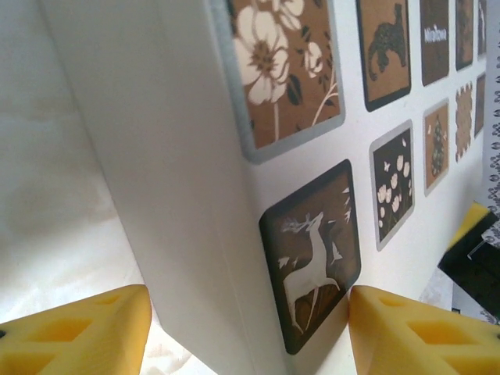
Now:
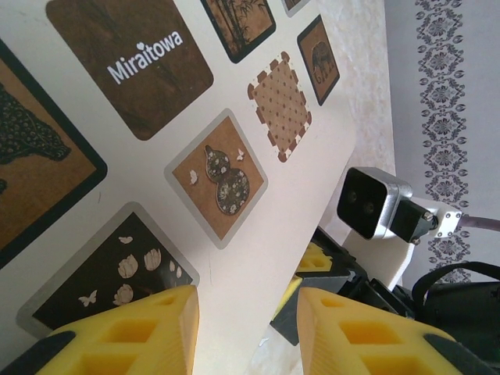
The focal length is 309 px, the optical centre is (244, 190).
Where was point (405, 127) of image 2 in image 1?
hidden
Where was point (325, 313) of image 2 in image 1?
on the gripper
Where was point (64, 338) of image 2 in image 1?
on the gripper
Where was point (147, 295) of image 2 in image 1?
on the gripper
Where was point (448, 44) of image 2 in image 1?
out of view
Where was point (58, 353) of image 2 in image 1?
on the gripper
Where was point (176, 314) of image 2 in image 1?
on the gripper
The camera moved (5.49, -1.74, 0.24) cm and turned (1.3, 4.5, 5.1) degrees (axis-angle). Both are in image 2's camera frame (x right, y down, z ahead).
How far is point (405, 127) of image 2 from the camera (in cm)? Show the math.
Match in image 1: hidden, so can't triangulate
Estimated depth ≈ 61.5 cm
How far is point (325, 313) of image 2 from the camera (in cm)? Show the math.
Match in image 1: it moves with the camera, so can't triangulate
Estimated depth ≈ 7.3 cm
